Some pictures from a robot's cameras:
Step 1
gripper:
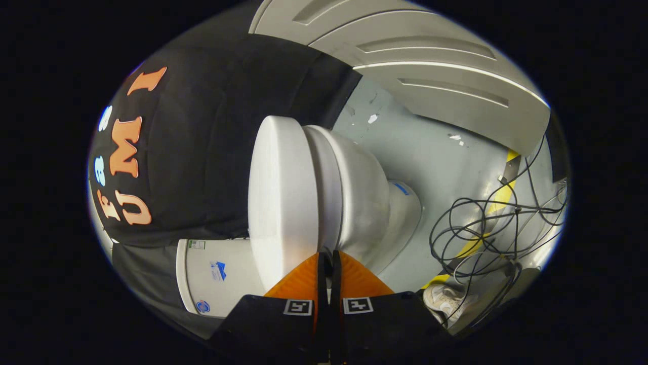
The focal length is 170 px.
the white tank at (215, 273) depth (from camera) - 36 cm.
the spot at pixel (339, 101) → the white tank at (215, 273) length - 107 cm.
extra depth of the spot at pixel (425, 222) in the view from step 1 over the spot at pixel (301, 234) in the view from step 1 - 33 cm.
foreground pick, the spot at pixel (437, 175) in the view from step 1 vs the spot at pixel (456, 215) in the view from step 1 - The spot at pixel (456, 215) in the view from step 1.
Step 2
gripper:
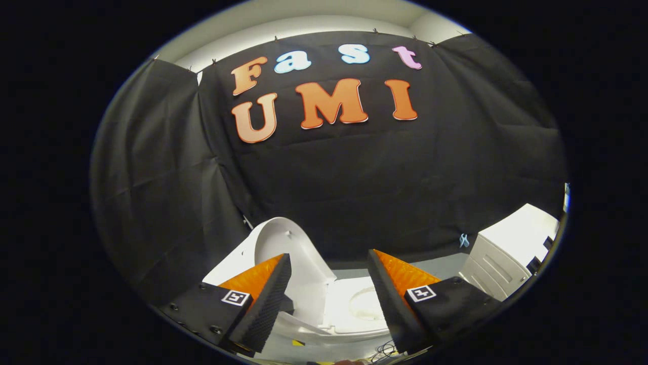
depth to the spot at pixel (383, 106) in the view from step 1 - 59 cm.
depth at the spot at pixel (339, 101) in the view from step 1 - 82 cm.
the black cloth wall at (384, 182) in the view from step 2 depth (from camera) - 96 cm.
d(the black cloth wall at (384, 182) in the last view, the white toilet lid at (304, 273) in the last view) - 73 cm.
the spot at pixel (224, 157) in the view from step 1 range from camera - 75 cm.
